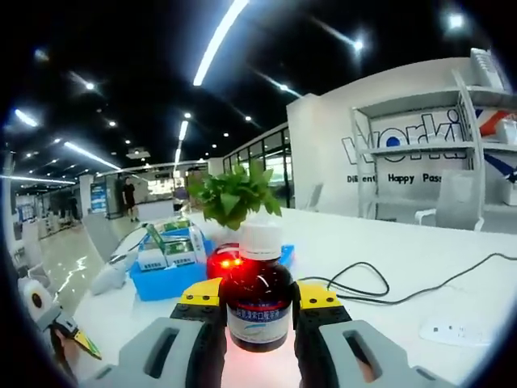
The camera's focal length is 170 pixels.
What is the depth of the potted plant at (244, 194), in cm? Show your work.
Actual size ≈ 27.5 cm
Opposite edges: (202, 209), (268, 187)
Apparent size = √((268 - 202)² + (209 - 187)²) = 70 px
Distance from the camera = focal length × actual size / apparent size = 170 × 27.5 / 70 = 66.8 cm
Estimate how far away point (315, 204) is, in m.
2.090
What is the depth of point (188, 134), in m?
4.563
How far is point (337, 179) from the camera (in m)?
2.680
